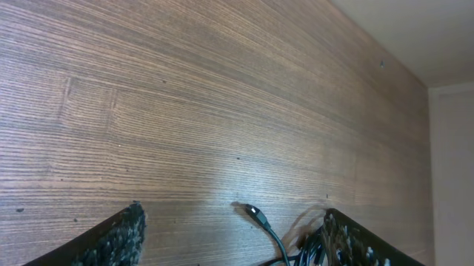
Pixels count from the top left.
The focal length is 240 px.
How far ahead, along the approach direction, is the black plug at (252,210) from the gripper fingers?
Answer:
161 mm
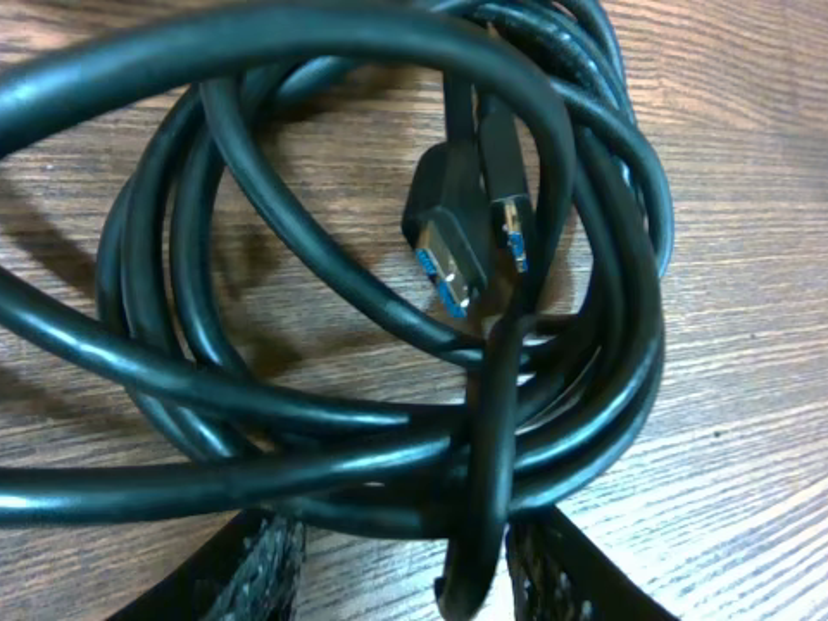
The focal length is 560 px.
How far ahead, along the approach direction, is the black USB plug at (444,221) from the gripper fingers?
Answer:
22 mm
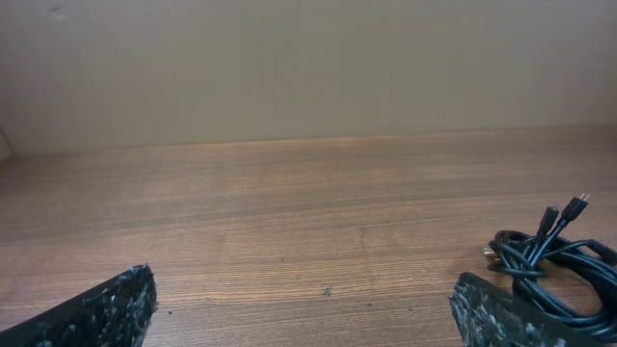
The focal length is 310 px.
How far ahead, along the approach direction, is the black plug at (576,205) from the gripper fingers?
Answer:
167 mm
